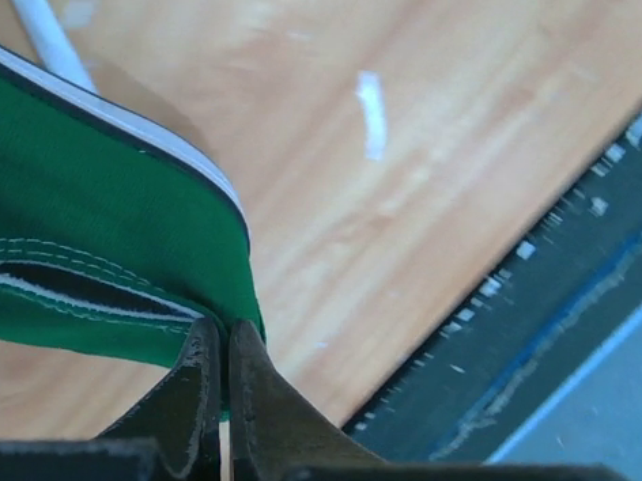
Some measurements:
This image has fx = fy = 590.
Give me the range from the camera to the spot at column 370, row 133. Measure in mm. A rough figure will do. about 220 mm
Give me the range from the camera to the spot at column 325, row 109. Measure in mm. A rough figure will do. about 206 mm
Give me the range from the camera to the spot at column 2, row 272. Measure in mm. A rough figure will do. about 130 mm
